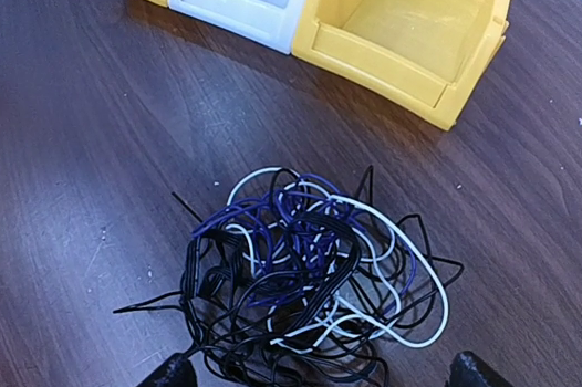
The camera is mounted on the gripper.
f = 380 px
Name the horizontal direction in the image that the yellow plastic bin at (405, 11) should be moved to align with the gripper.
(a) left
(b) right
a
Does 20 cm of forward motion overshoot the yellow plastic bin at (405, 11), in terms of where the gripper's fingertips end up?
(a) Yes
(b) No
b
